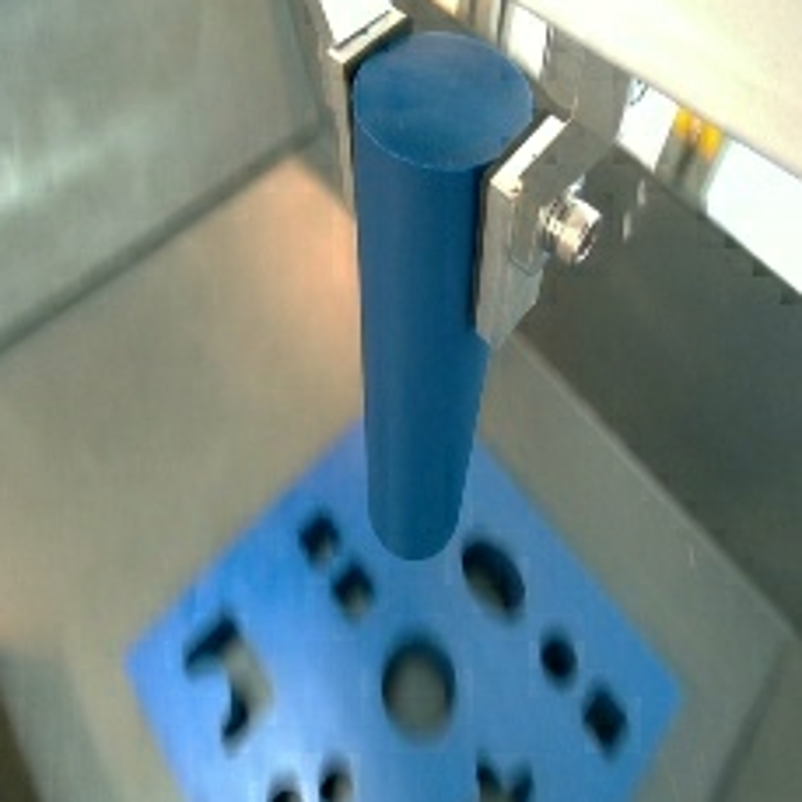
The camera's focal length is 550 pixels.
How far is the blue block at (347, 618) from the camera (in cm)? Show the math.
Physical size ≈ 27.5 cm
Edges: (159, 618), (621, 618)
Size in pixels = 621 - 159 = 462 px
Depth = focal length * physical size / size in pixels = 550 * 27.5 / 462 = 32.7 cm
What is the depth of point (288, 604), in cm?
32.4
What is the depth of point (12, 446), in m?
0.41
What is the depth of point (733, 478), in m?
0.38
